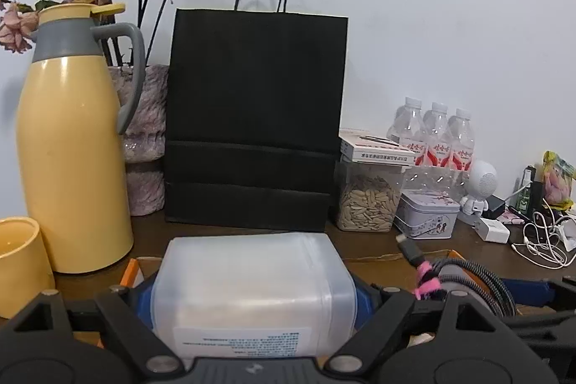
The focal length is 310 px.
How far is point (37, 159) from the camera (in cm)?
27.4
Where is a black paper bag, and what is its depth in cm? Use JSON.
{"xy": [254, 118], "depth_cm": 43.4}
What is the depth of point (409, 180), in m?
0.524
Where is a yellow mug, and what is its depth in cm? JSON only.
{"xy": [3, 273], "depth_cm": 21.9}
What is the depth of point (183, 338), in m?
0.099
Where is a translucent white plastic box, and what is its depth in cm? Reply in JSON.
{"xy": [250, 294], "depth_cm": 10.4}
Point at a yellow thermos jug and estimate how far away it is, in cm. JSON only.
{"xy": [74, 156], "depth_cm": 29.0}
